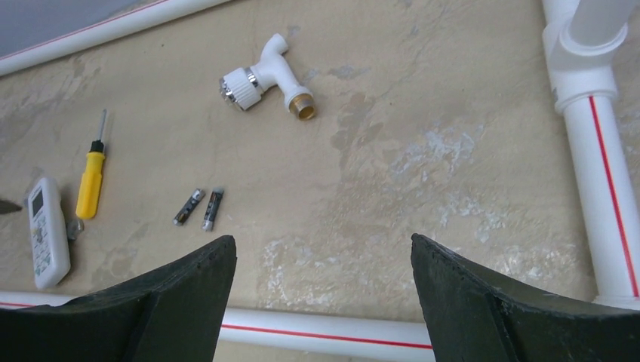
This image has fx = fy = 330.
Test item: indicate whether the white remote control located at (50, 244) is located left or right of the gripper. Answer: left
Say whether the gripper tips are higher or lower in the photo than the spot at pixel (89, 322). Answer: higher
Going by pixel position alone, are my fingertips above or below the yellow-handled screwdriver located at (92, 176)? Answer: below
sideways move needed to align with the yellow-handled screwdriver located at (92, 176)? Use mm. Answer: 278 left
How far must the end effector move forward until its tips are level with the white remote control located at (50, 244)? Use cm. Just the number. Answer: 11.7
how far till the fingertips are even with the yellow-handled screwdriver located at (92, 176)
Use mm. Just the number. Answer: 193
